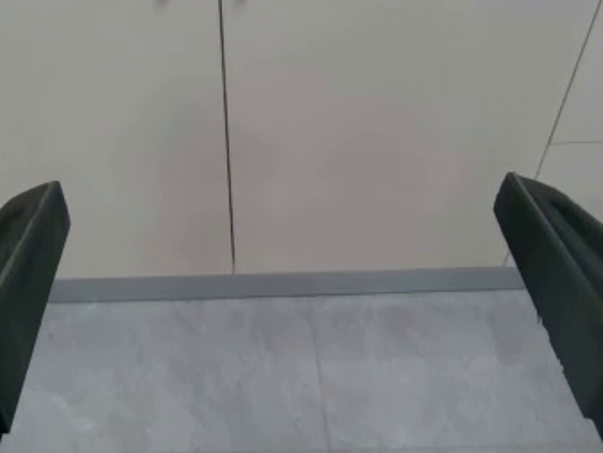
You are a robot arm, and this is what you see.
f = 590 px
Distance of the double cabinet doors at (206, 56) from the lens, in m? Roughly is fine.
0.66 meters
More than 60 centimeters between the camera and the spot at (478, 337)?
yes
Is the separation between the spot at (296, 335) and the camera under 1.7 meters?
yes
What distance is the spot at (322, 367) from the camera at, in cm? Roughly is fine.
93 centimeters
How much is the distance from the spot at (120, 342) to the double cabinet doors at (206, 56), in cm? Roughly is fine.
51 centimeters
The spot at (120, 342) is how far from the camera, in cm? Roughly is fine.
93 centimeters
